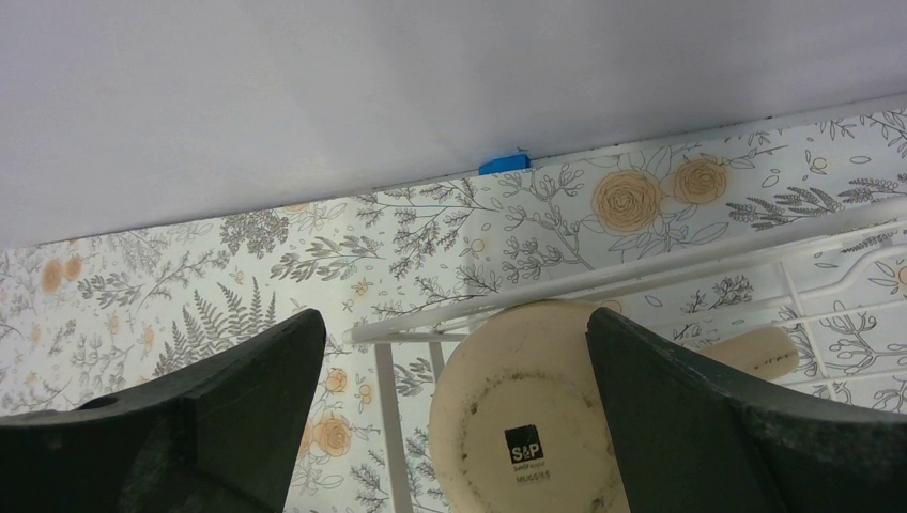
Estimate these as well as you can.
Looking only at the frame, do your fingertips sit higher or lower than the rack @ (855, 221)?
In the frame, the fingertips appear lower than the rack @ (855, 221).

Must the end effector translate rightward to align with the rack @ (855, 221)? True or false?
True

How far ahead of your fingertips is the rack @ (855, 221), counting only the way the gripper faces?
80 mm more.

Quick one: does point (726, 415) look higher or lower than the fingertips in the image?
Point (726, 415) is lower in the image.

